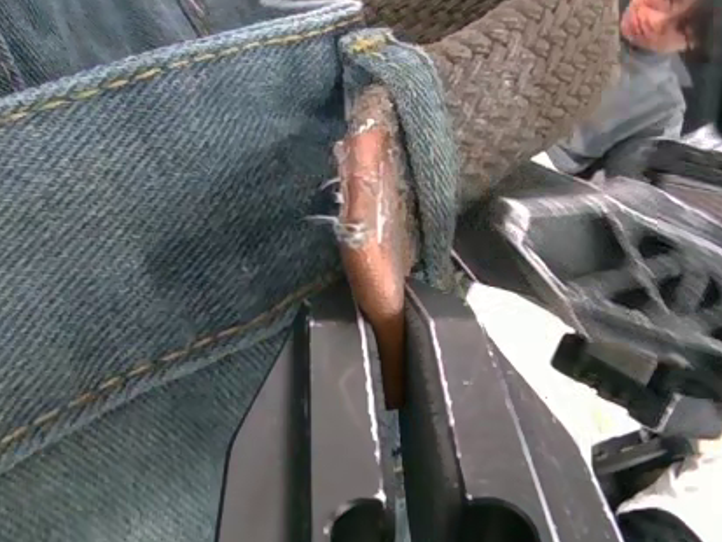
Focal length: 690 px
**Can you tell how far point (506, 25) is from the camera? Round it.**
4 inches

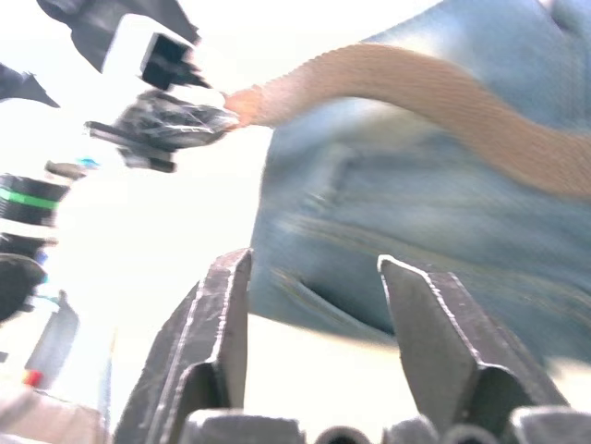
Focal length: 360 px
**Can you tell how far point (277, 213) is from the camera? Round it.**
11 inches

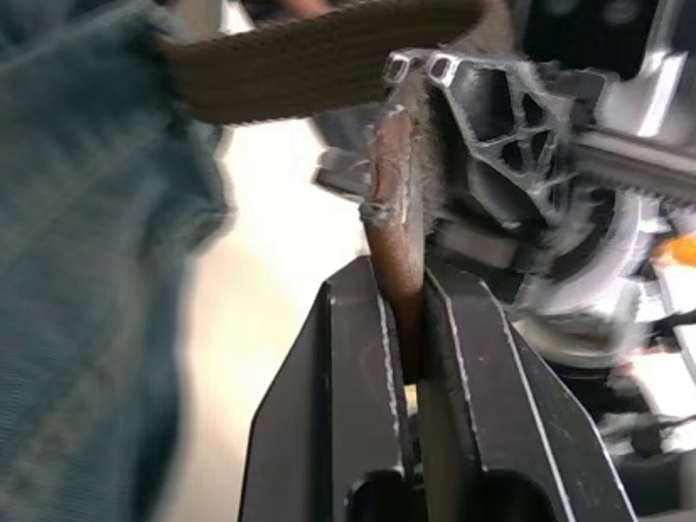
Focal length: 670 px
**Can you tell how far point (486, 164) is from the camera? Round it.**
4 inches

